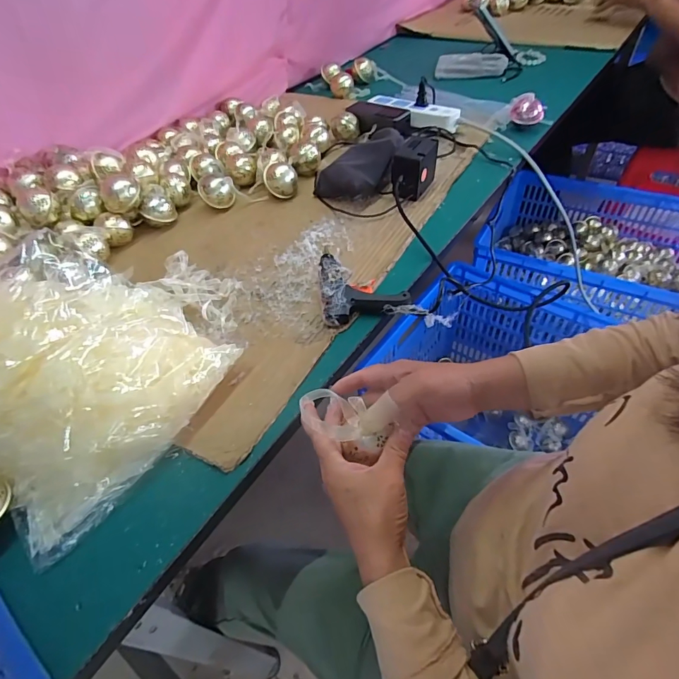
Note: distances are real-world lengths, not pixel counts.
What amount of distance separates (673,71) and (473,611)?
198.2cm

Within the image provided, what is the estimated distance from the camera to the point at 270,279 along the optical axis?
59.1 centimetres

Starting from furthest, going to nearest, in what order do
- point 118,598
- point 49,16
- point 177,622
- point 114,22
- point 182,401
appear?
1. point 114,22
2. point 49,16
3. point 177,622
4. point 182,401
5. point 118,598

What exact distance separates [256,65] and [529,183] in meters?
1.069

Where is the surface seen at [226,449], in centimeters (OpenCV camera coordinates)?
(-11.4, 11.1, 42.0)

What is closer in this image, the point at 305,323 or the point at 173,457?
the point at 173,457

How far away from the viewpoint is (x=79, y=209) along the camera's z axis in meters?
0.673

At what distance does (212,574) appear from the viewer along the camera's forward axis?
68.2 centimetres

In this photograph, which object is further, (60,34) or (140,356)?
(60,34)

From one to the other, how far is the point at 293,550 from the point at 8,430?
0.350m

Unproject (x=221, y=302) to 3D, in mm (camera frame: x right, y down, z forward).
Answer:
(-158, -50, 559)

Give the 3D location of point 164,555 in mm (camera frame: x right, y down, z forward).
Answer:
(-151, 187, 361)

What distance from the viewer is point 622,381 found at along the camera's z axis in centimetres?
36.8

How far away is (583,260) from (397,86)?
0.868 m

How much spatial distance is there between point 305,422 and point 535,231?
5.042 ft

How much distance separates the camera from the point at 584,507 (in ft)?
0.809

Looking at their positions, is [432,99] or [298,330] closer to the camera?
[298,330]

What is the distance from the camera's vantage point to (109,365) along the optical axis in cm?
40.2

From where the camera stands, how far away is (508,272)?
1.242m

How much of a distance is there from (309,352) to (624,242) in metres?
1.552

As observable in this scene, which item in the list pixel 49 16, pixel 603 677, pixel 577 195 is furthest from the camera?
pixel 577 195

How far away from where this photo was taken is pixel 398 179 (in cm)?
67.3

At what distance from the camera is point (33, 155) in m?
0.778
